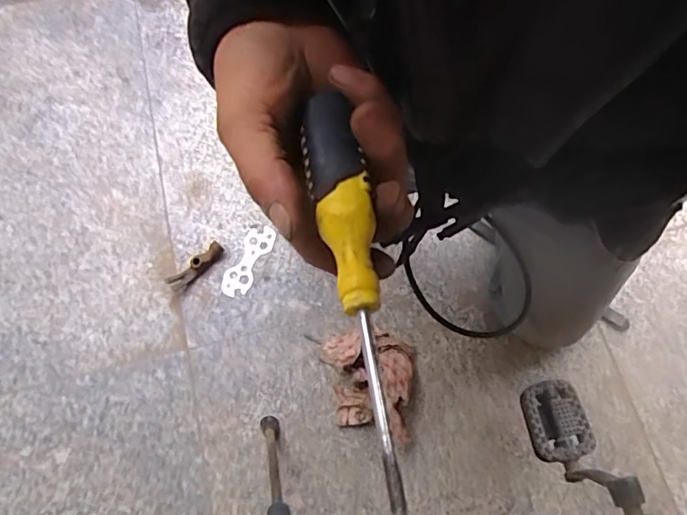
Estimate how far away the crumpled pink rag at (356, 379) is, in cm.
76.1
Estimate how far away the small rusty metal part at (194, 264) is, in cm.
85.3
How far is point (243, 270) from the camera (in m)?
0.862
